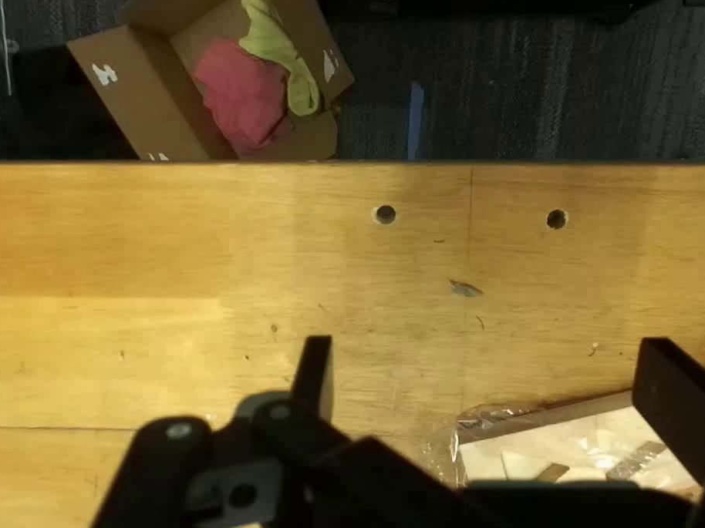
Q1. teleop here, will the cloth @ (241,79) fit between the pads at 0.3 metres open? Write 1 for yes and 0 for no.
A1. 1

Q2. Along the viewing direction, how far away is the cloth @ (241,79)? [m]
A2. 1.042 metres

